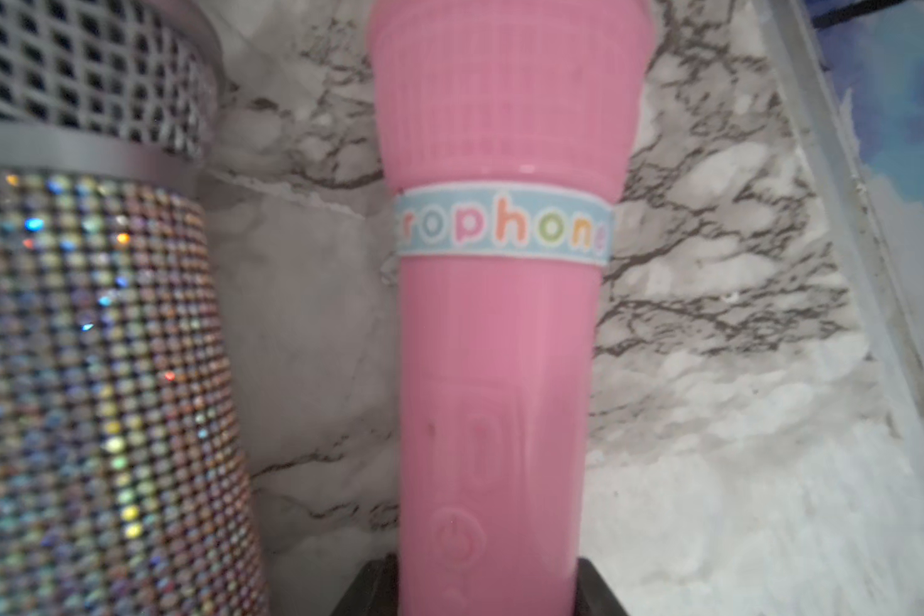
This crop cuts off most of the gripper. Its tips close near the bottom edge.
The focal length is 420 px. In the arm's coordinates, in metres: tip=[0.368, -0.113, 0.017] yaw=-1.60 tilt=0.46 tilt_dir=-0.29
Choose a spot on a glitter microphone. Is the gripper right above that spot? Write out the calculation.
Glitter microphone: pixel (55, 399)
Going straight down, the gripper lands at: (463, 573)
Gap right in the image ≈ -0.059 m
Gap up in the image ≈ 0.044 m
Image right, in the arm's axes = (cos(yaw), sin(yaw)) = (cos(-1.60), sin(-1.60)) = (-0.029, -1.000)
Image up, in the arm's axes = (-sin(yaw), cos(yaw)) = (1.000, -0.029)
Move = gap right · image right + gap up · image up = -0.059 · (-0.029, -1.000) + 0.044 · (1.000, -0.029) = (0.046, 0.058) m
Goal = tip + move = (0.368, -0.113) + (0.046, 0.058) = (0.414, -0.055) m
Distance to move = √(0.046² + 0.058²) = 0.074 m
Lined up (within 0.02 m)? 0.074 ≥ 0.02, so no
